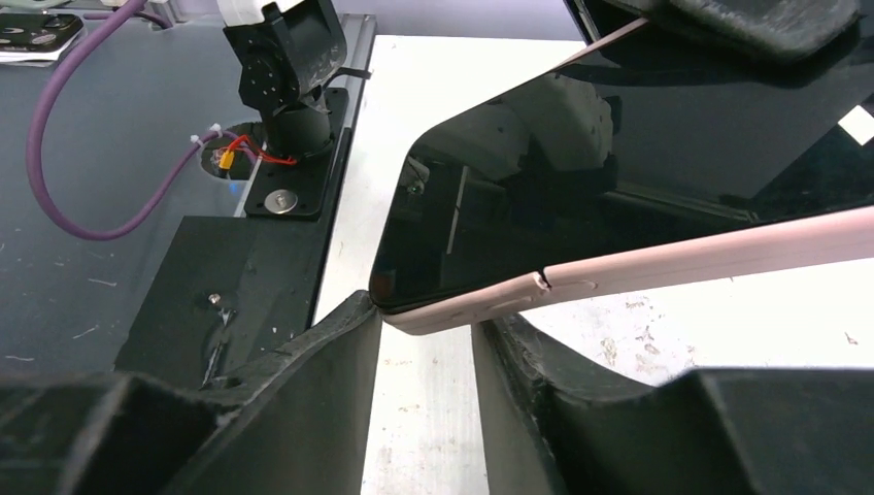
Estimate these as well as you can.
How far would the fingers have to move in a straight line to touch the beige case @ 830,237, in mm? 106 millimeters
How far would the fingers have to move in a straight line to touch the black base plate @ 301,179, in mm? 318 millimeters
